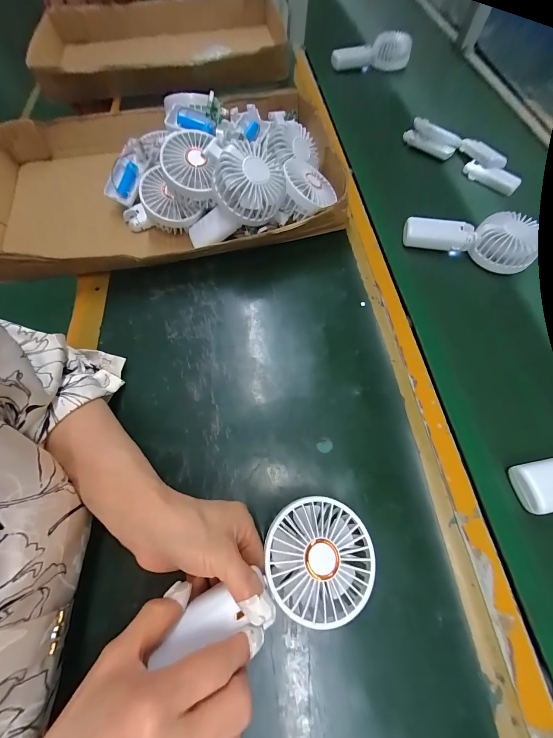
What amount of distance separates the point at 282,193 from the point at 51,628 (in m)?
0.465

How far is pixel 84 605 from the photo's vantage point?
250mm

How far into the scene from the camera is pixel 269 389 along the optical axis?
1.075 feet

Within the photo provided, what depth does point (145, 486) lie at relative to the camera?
0.216 m

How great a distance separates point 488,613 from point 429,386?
207mm

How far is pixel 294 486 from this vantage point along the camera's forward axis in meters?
0.290

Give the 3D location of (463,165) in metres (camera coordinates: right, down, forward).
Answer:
(0.353, -0.384, 0.542)

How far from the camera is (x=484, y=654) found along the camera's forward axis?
233 mm

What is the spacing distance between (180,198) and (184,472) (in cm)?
34.6

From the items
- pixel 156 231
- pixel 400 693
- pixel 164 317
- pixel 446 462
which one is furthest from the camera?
pixel 156 231

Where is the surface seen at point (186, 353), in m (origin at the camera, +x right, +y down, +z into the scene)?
(-0.109, -0.019, 0.347)

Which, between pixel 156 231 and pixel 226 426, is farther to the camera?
pixel 156 231

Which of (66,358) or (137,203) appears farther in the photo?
(137,203)

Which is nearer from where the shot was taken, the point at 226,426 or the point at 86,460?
the point at 86,460

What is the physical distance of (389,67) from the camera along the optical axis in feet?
2.353

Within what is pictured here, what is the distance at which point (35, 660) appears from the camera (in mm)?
180

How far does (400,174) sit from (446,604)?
76.1cm

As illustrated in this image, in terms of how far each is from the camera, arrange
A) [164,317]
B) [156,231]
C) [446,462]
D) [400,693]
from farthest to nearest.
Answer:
[156,231]
[164,317]
[446,462]
[400,693]

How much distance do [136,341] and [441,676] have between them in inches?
17.02

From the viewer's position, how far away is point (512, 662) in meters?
0.231

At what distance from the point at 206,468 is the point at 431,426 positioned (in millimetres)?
243

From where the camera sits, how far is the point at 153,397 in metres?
0.325

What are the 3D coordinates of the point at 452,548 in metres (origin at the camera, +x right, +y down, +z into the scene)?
(0.161, 0.164, 0.263)
